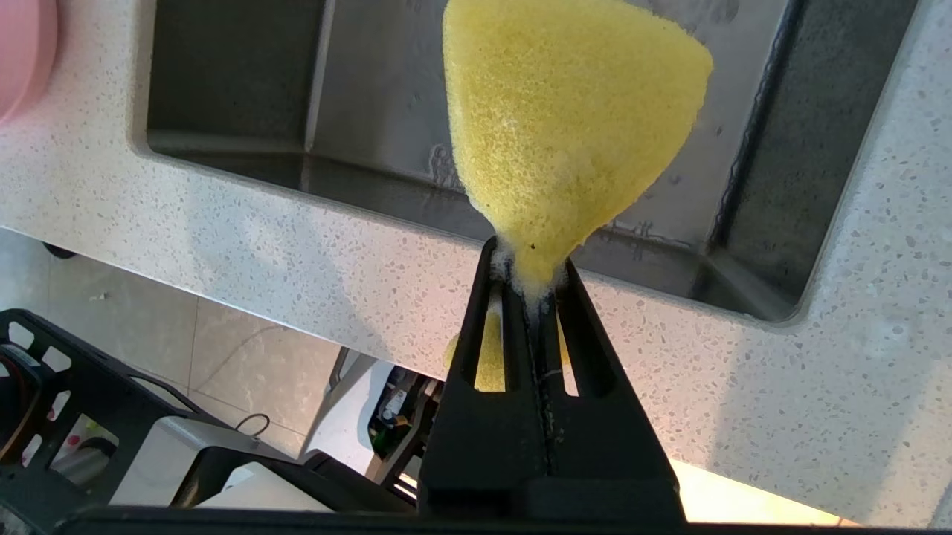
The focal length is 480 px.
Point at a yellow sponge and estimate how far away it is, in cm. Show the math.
Pixel: (576, 73)
Endpoints: (454, 149), (678, 149)
Apparent span = 678 − 454 = 224 px
True span ≈ 4.7 cm
Depth = focal length × true span ÷ apparent span = 480 × 4.7 ÷ 224 = 10.1 cm
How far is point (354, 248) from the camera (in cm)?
34.8
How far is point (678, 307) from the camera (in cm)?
29.7
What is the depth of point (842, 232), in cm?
26.9
